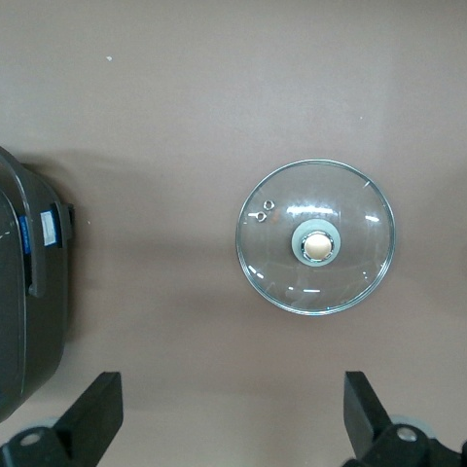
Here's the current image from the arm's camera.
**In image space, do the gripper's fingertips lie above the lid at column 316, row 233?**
No.

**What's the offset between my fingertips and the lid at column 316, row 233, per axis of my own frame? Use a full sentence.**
Reaching the lid at column 316, row 233 means the fingers travel 3.7 inches right, 1.4 inches up and 14.9 inches forward.

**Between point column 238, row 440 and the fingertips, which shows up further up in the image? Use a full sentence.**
The fingertips are further up in the image.

